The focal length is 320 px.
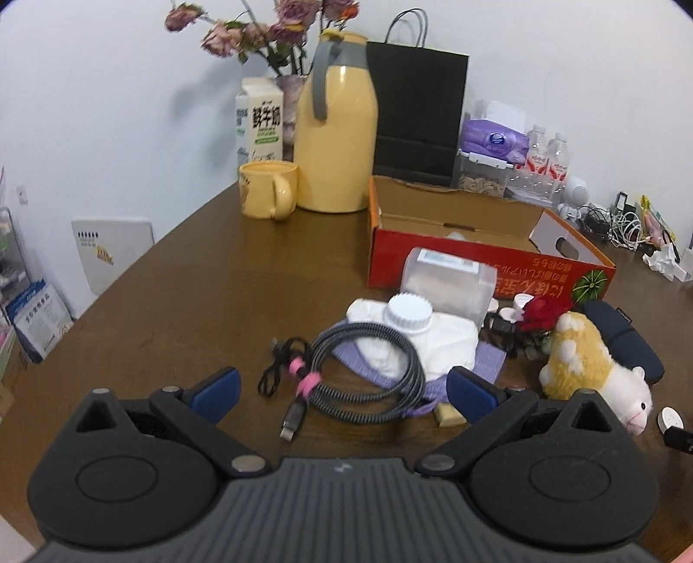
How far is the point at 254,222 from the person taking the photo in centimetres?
48.0

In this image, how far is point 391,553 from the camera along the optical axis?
3.7 centimetres

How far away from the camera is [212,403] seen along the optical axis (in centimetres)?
10.7

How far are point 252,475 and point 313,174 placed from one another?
0.500 metres

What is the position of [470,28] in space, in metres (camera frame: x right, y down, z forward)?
(0.284, -0.591, 0.512)

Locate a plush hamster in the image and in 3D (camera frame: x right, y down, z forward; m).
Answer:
(594, 368), at (0.191, 0.060, 0.188)

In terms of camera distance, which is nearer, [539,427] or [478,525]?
[478,525]

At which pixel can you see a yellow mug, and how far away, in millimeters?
(266,188), 464 millimeters

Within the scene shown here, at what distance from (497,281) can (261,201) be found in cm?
35.6

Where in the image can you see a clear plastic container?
(448, 282)

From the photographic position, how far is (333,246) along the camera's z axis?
43.0 centimetres

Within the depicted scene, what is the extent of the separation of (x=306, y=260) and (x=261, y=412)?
221mm

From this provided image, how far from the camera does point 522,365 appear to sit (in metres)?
0.261

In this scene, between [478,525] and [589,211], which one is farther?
[589,211]

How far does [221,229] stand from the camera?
1.494 ft

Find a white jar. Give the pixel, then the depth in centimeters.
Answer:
[409,312], 26.0 centimeters

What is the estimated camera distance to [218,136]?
712 millimetres

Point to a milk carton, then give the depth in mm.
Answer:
[259, 118], 523 mm

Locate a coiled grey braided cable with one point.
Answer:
(368, 372)

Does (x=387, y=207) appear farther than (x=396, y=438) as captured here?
Yes

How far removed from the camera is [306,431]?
20.1 centimetres

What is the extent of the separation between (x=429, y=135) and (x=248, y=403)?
0.579m

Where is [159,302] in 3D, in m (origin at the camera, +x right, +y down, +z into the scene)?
(-0.194, 0.014, 0.299)
